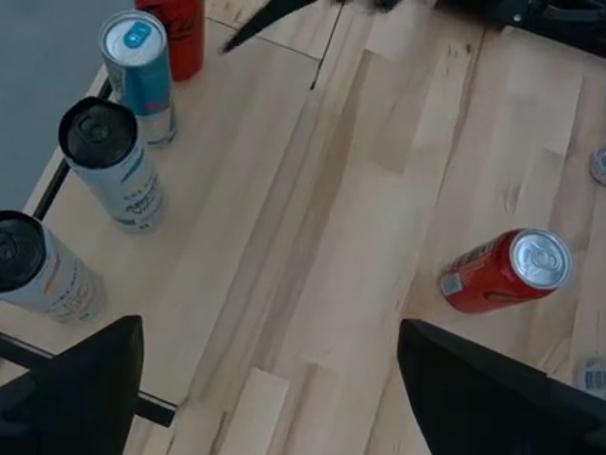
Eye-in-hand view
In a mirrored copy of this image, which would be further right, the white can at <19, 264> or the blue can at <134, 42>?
the white can
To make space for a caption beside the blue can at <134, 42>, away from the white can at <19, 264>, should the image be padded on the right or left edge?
right
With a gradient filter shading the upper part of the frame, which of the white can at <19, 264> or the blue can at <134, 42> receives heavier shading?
the blue can
